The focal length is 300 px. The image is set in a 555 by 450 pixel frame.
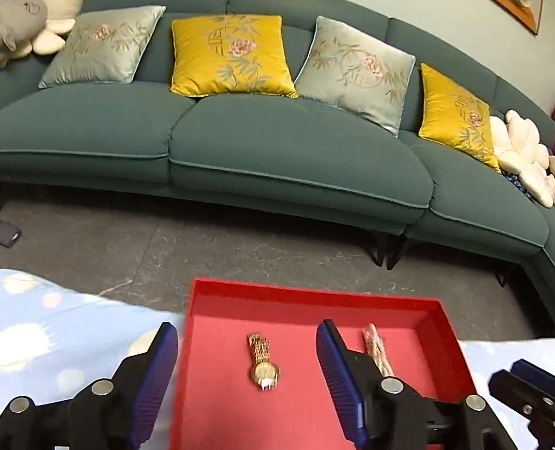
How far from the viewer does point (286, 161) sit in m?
0.689

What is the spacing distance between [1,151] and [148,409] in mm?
953

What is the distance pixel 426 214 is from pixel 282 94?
59.9cm

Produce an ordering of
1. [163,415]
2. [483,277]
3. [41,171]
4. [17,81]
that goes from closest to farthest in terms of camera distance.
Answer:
[163,415]
[41,171]
[17,81]
[483,277]

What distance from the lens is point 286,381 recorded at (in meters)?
0.218

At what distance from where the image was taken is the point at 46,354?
172 millimetres

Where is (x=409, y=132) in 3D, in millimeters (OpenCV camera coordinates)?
(527, -372, 1073)

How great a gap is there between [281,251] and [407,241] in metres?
0.420

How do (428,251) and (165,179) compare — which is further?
(428,251)

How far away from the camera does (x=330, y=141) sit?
752mm

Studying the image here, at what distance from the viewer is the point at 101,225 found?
33.85 inches

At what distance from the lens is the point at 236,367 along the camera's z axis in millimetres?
217

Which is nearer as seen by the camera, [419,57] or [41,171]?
[41,171]

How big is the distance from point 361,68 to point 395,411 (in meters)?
1.116

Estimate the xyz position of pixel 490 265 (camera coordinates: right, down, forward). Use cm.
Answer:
(104.9, 16.7, 119.3)

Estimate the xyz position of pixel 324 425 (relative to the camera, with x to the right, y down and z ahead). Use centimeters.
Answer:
(4.0, 15.2, 19.2)

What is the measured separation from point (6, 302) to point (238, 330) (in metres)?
0.232

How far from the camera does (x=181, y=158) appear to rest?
0.671 metres

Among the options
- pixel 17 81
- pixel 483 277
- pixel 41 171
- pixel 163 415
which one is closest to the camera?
pixel 163 415

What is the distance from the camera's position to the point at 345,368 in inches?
3.29

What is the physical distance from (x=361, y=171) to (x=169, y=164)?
0.466m

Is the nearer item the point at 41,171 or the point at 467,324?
the point at 41,171

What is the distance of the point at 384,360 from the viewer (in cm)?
23.7
